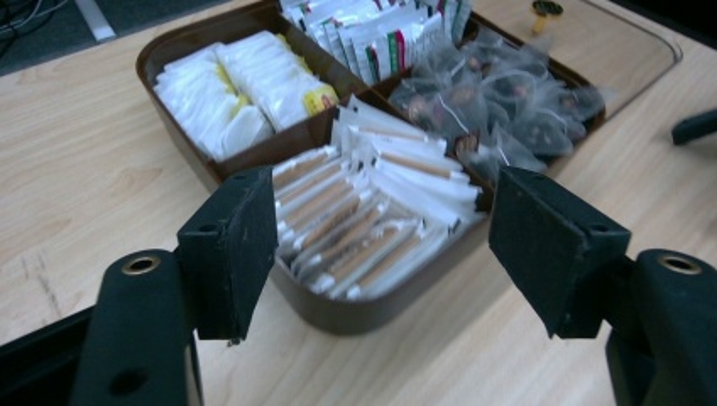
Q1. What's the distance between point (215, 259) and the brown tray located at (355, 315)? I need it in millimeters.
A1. The segment joining point (215, 259) and the brown tray located at (355, 315) has a length of 120mm.

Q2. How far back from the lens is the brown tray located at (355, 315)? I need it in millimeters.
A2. The brown tray located at (355, 315) is at a depth of 182mm.

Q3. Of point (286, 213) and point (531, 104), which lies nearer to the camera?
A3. Depth-wise, of point (286, 213) and point (531, 104), the nearer is point (286, 213).

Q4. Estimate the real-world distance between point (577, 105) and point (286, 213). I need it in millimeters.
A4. distance from point (577, 105) to point (286, 213) is roughly 210mm

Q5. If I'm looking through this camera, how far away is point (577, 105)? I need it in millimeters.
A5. Point (577, 105) lies at roughly 251mm from the camera.

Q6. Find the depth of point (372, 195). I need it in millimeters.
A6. The depth of point (372, 195) is 212mm.

